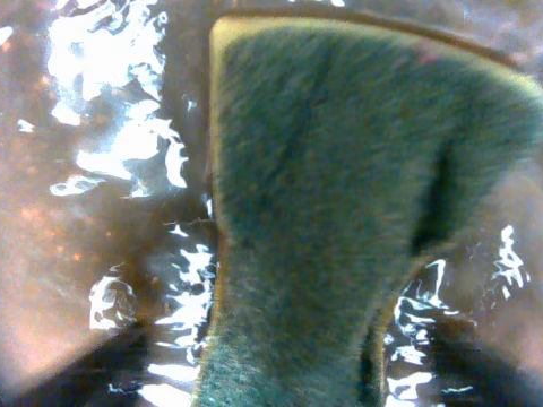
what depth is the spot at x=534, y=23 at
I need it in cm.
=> 6.8 centimetres
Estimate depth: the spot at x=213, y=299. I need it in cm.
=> 9.7 centimetres
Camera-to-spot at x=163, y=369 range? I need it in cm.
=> 10.5 centimetres
